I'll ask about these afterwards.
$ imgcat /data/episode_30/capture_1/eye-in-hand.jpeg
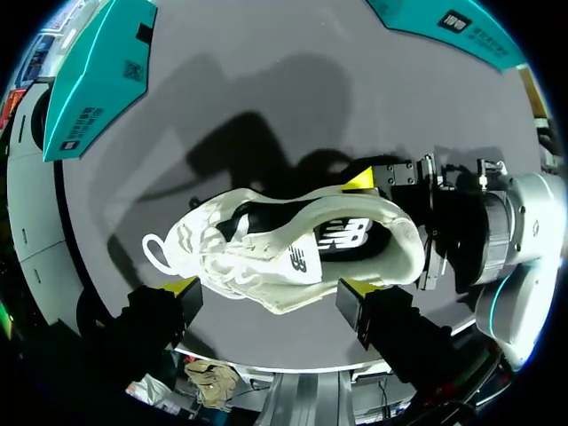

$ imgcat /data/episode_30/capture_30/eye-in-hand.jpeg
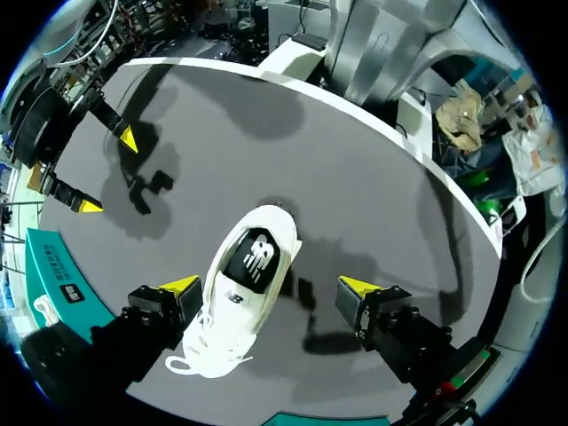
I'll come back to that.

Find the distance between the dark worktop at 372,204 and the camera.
0.297 m
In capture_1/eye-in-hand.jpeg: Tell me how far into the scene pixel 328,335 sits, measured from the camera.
0.271 m
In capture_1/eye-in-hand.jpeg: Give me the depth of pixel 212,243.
0.175 m
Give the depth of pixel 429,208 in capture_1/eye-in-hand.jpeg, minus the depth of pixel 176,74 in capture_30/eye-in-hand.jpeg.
-0.208 m
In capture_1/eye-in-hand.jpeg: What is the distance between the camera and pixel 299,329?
0.277 m
